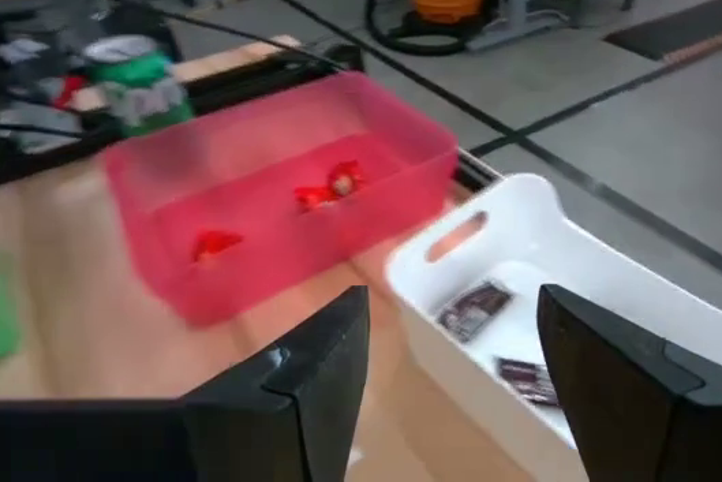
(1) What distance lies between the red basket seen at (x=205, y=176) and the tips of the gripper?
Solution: 40.2 centimetres
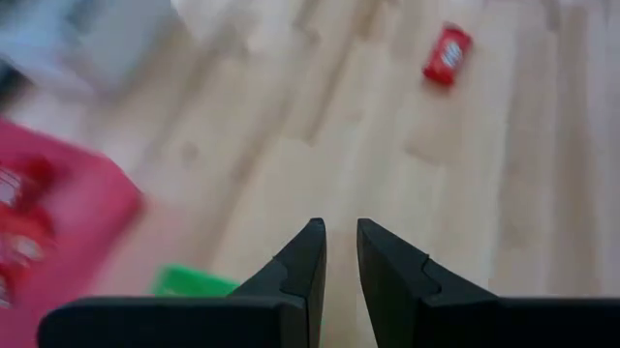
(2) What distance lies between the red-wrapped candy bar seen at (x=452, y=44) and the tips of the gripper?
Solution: 31.8 centimetres
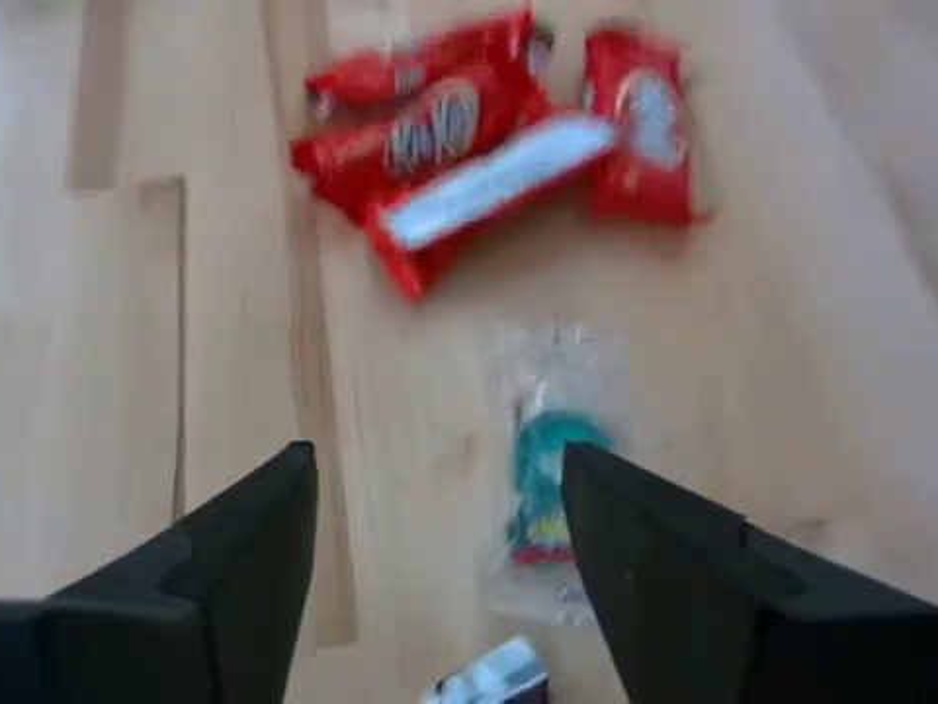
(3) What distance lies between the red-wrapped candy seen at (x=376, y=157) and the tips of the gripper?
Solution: 11.3 centimetres
